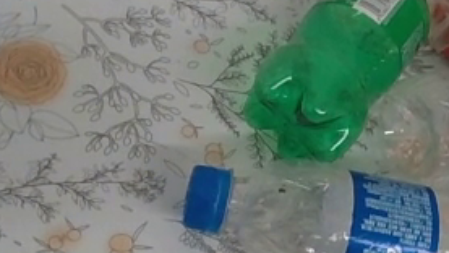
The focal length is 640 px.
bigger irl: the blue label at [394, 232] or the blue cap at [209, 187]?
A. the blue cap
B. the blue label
B.
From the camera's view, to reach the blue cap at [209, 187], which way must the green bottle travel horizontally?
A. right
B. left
B.
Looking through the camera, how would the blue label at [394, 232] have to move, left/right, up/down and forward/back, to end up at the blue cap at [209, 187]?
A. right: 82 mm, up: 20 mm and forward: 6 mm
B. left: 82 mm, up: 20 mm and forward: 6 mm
B.
